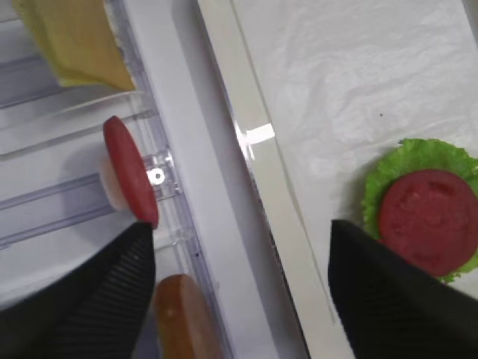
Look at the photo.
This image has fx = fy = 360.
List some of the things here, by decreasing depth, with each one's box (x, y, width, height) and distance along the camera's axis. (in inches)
1. white paper sheet: [235, 0, 243, 279]; 12.6 in
2. clear plastic container: [0, 0, 232, 358]; 11.8 in
3. green lettuce leaf: [362, 139, 116, 144]; 11.8 in
4. red tomato slice: [379, 170, 99, 107]; 11.3 in
5. yellow cheese slice: [13, 0, 122, 90]; 9.3 in
6. red tomato slice: [103, 117, 56, 111]; 9.2 in
7. brown sausage: [153, 274, 70, 85]; 8.4 in

